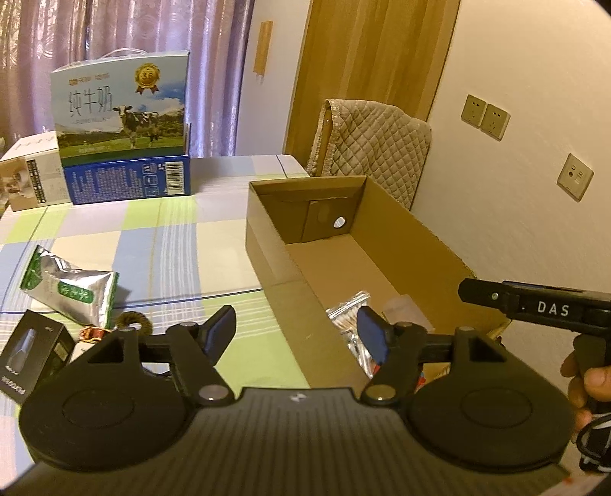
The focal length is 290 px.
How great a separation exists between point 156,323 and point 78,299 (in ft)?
0.386

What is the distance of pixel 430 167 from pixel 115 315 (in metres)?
0.982

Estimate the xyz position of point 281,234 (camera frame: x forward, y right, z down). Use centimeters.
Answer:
(47.4, -2.7, -1.2)

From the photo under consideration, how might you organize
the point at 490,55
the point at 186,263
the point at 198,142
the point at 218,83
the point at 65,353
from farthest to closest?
the point at 198,142, the point at 218,83, the point at 490,55, the point at 186,263, the point at 65,353

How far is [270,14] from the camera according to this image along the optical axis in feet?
2.673

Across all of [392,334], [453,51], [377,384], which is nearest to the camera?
[377,384]

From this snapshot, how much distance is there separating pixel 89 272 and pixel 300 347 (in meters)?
0.301

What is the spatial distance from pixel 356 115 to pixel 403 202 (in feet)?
1.260

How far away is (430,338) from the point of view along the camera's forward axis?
0.089 m

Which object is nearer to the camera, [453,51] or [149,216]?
[149,216]

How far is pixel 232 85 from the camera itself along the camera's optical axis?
4.211 feet

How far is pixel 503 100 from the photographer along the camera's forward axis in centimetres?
57.1

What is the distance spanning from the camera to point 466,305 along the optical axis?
0.321 m

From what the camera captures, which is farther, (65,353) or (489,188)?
(489,188)

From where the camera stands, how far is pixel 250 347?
0.336 metres

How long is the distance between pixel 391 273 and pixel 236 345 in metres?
0.273

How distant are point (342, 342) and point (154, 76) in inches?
19.39

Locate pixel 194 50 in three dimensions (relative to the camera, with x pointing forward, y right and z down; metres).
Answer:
(1.105, -0.510, -0.946)

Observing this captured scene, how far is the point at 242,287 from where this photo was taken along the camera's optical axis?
0.410 meters

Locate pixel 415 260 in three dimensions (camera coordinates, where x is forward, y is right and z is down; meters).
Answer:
(0.403, 0.176, 0.028)

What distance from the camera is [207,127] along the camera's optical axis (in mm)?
1390

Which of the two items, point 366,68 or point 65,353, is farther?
point 366,68

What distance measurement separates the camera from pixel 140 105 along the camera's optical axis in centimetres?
40.9
